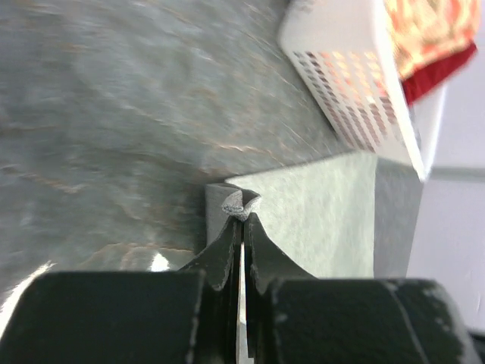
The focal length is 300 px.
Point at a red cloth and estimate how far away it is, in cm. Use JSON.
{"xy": [430, 76], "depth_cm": 38.2}
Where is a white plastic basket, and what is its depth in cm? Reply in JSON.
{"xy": [336, 41], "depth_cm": 22.4}
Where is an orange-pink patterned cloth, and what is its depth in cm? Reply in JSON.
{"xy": [428, 29], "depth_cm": 36.2}
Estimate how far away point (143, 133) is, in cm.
18.3
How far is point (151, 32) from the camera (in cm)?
18.1
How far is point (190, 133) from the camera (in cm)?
21.0
